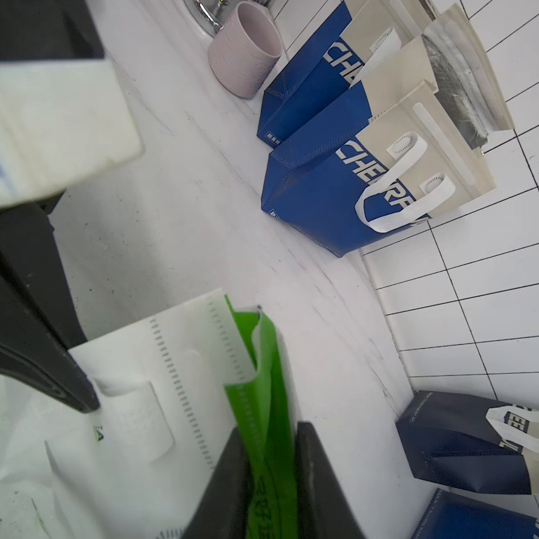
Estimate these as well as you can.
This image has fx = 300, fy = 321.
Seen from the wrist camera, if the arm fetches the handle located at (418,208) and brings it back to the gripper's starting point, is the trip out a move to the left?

no

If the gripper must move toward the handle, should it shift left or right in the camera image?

right

